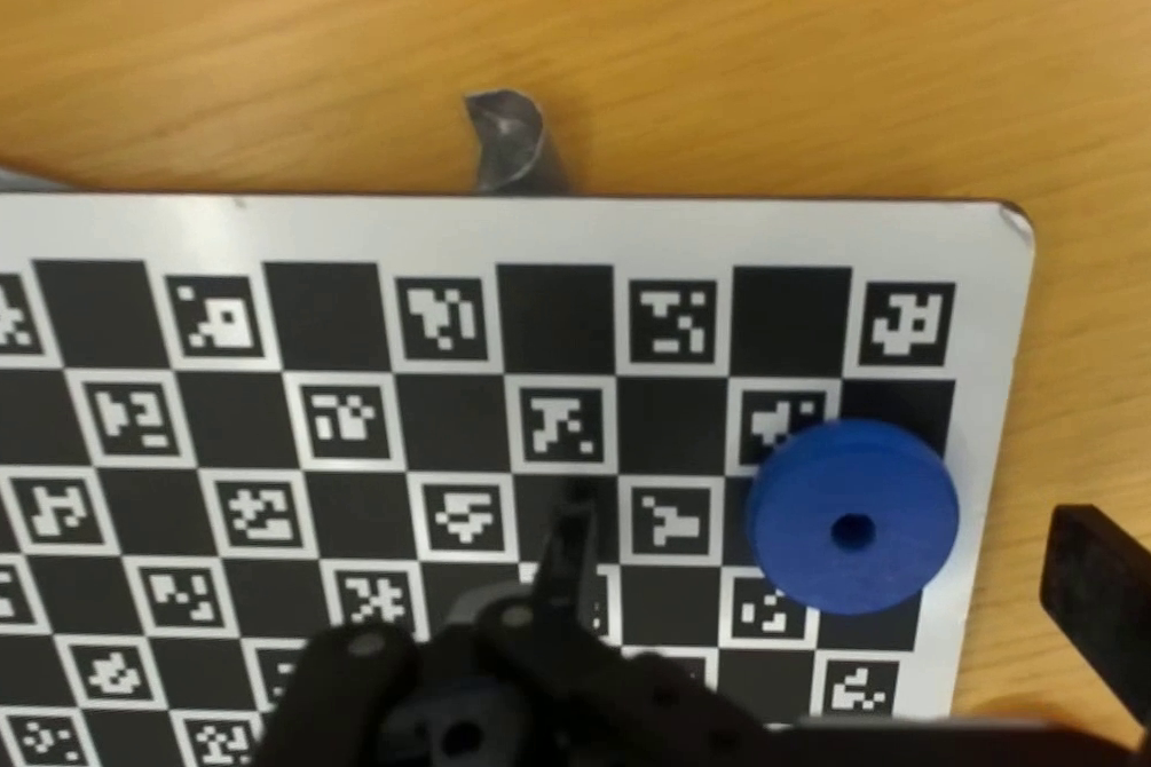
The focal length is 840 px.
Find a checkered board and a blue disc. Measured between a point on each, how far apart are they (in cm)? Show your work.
Checkered board: pixel (282, 396), depth ≈ 15.3 cm
Blue disc: pixel (852, 499), depth ≈ 14.7 cm
Offset across the image ≈ 10.4 cm
Depth offset = 15.3 − 14.7 = 0.6 cm
Total distance = √(offset across the image² + depth offset²) = √(10.4² + 0.6²) = 10.4 cm
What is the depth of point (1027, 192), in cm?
15.4
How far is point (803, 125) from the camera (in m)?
0.151
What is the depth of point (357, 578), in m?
0.169
